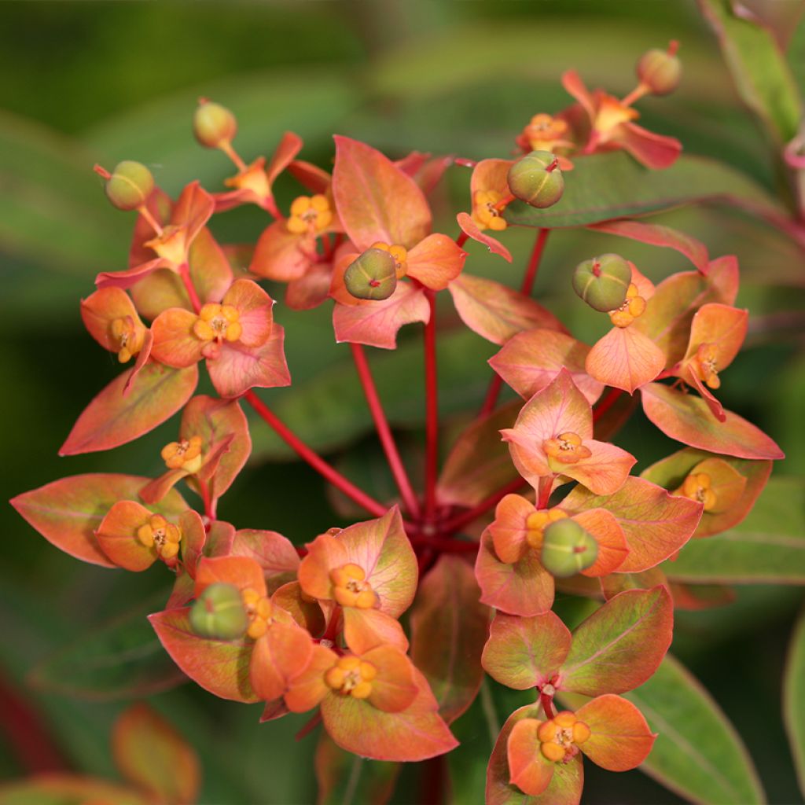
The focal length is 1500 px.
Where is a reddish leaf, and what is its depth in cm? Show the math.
Pixel: (84, 509)
Opposite edges: (24, 517), (180, 495)
Size in the image = √((180 − 24)² + (517 − 495)²) = 158 px
Real size ≈ 1.4 cm
Depth = focal length × real size / size in the image = 1500 × 1.4 / 158 = 13.3 cm
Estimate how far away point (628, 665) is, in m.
0.12
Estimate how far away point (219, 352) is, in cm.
12.9
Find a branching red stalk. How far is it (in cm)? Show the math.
Pixel: (384, 431)
Opposite edges: (354, 343), (416, 517)
Size in the image = √((416 − 354)² + (517 − 343)²) = 185 px
Real size ≈ 1.7 cm
Depth = focal length × real size / size in the image = 1500 × 1.7 / 185 = 13.8 cm
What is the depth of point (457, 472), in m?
0.14
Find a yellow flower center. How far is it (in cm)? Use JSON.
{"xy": [351, 677], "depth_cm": 11.5}
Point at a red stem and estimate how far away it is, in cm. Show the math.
Pixel: (431, 410)
Opposite edges: (428, 288), (431, 520)
Size in the image = √((431 − 428)² + (520 − 288)²) = 232 px
Real size ≈ 2.2 cm
Depth = focal length × real size / size in the image = 1500 × 2.2 / 232 = 14.2 cm
